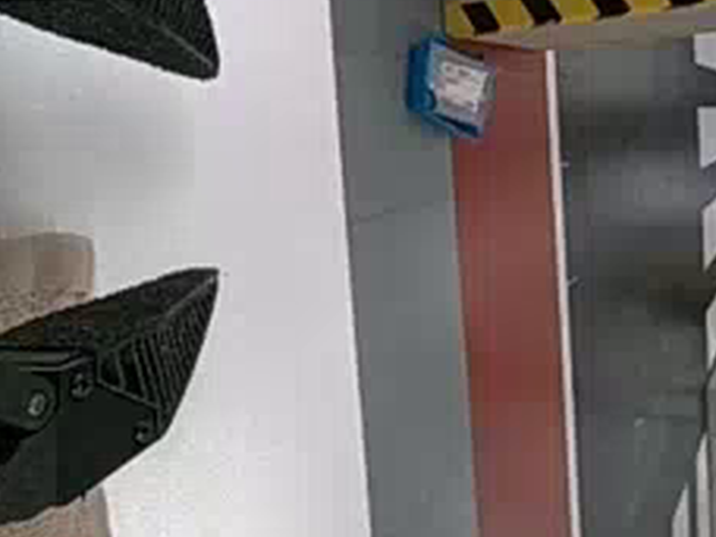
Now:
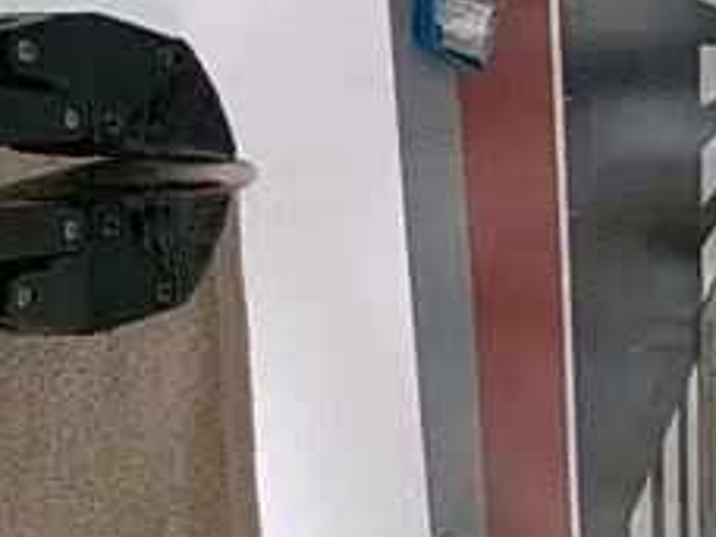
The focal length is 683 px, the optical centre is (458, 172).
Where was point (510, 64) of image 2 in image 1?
[506, 129]
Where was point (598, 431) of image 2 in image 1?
[603, 513]
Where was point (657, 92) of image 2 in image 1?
[657, 153]
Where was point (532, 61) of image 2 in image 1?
[528, 125]
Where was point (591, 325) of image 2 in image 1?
[594, 397]
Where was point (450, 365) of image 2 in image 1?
[444, 448]
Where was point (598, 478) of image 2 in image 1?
out of view
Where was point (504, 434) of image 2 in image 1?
[502, 521]
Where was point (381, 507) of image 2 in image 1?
out of view
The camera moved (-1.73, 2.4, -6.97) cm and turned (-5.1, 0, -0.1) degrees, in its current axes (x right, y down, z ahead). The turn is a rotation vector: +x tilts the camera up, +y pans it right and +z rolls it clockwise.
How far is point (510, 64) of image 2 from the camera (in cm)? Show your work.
In image 1: (506, 129)
Lens distortion: small
With the camera's turn undone = (506, 129) rotated by (5.1, 0, 0.1) degrees = (507, 68)
Disparity in y = 68 - 64 = 4 px, too small to triangulate
Estimated depth ≈ 249.8 cm
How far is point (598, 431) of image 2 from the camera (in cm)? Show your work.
In image 1: (603, 513)
Lens distortion: small
With the camera's turn undone = (603, 513) rotated by (5.1, 0, 0.1) degrees = (597, 440)
Disparity in y = 440 - 431 = 9 px, too small to triangulate
Estimated depth ≈ 357.8 cm
